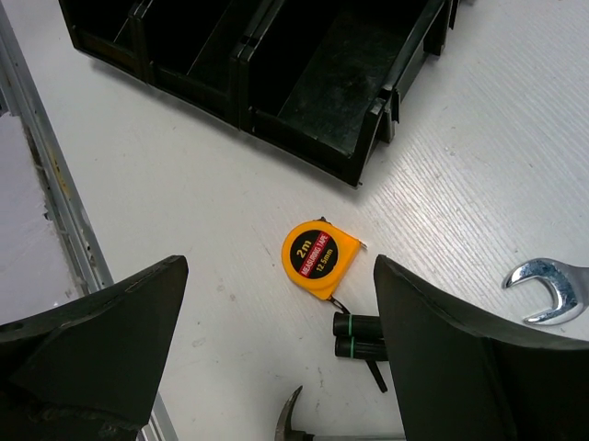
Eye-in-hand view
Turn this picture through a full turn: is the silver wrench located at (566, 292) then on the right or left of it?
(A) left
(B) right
(B)
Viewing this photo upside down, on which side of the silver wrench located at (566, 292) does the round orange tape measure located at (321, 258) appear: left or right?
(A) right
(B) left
(A)
